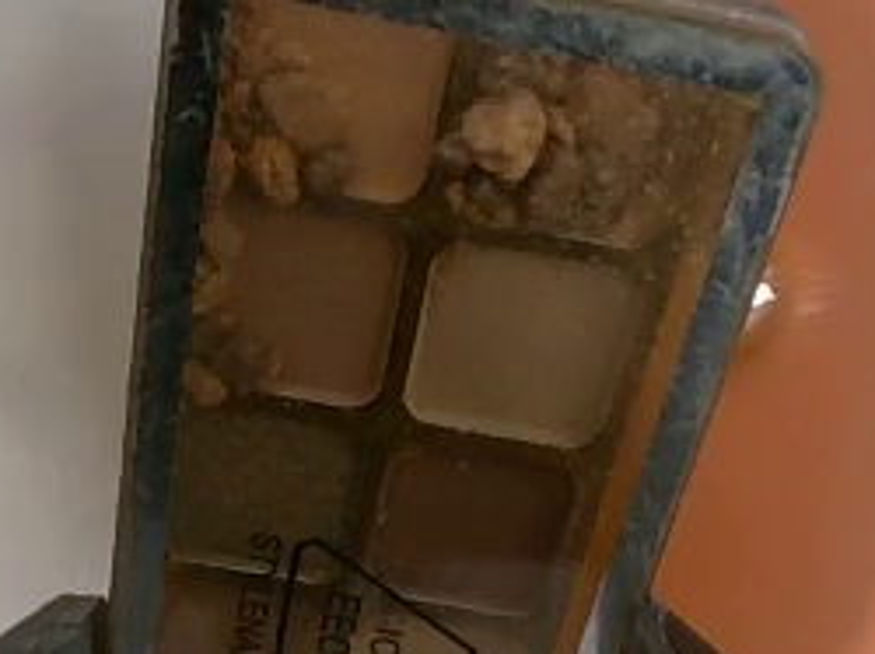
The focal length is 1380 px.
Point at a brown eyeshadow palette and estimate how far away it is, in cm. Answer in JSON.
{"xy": [474, 183], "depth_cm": 11.0}
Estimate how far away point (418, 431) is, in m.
0.123
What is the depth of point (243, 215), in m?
0.112
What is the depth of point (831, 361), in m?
0.251
